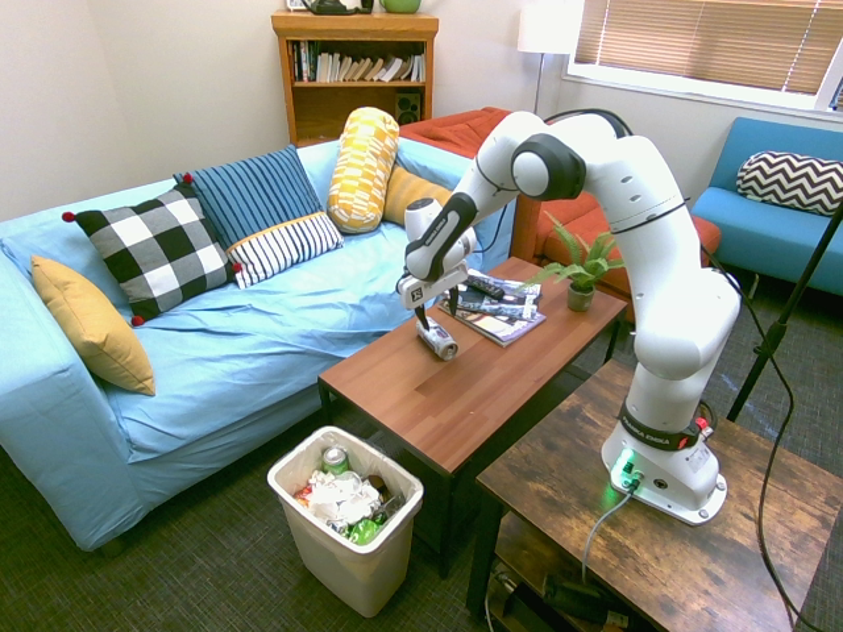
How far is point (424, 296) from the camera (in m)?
1.299
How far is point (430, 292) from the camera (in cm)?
130.3
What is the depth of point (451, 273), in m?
1.318
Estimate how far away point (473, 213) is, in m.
0.971
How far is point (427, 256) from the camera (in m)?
1.080
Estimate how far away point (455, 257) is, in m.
1.123
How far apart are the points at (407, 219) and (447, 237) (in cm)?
18.5
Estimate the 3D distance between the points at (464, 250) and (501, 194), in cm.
21.3
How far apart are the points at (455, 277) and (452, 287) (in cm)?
3.4
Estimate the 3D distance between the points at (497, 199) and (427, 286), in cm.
38.0
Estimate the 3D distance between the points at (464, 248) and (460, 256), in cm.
2.0
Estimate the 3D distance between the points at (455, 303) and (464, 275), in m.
0.082
